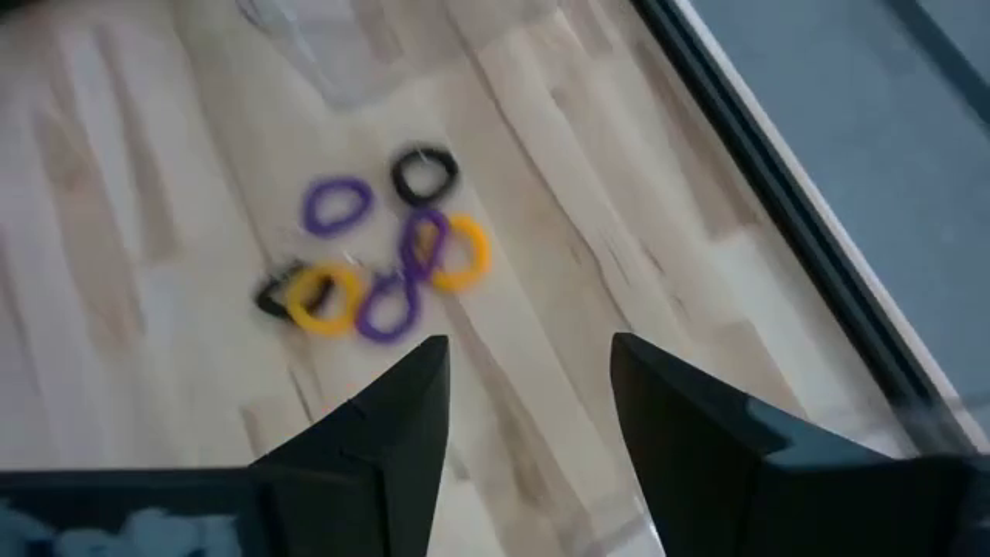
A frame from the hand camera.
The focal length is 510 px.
| real distance the black keychain near x=421, y=155 to the purple spring keychain near x=345, y=184 (cm) | 6.3 |
| the black keychain near x=421, y=155 camera range (cm) | 38.7 |
| required jaw opening for the black keychain near x=421, y=155 (cm) | 4.9 |
| the purple spring keychain near x=345, y=184 span across (cm) | 5.4 |
| lens-to-purple spring keychain near x=345, y=184 distance (cm) | 38.8 |
